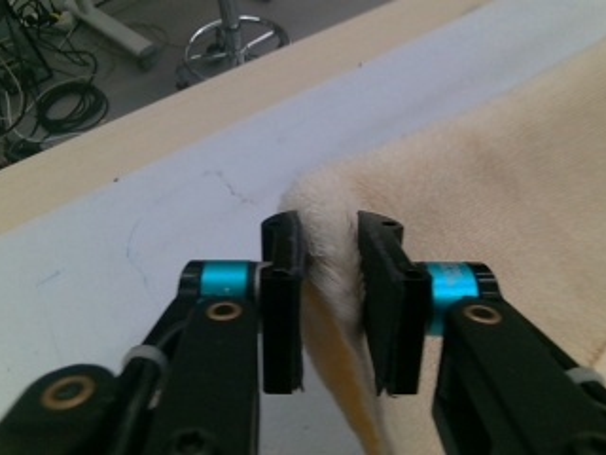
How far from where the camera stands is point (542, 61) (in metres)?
0.311

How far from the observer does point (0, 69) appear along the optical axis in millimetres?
1215

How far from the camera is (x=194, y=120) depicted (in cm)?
30.0

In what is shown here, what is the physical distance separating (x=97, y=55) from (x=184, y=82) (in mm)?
443

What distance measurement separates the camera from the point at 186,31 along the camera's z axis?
1.468 metres

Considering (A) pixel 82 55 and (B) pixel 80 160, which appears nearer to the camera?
(B) pixel 80 160

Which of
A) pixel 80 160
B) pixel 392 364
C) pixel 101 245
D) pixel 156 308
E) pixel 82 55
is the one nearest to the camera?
pixel 392 364

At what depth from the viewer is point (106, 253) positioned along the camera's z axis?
23.1cm

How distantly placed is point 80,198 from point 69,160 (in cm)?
5.0

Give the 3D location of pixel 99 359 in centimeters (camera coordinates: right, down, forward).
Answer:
(-10.0, 6.5, 19.8)

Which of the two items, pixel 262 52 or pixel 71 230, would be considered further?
pixel 262 52

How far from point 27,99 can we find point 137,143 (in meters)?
1.287

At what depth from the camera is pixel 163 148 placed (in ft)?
0.923

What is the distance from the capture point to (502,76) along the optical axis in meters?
0.303

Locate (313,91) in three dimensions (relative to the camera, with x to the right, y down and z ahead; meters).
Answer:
(0.007, -0.099, 0.302)

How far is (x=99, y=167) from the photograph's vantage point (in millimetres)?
275

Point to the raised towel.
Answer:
(500, 171)

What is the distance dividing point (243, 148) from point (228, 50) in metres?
1.015
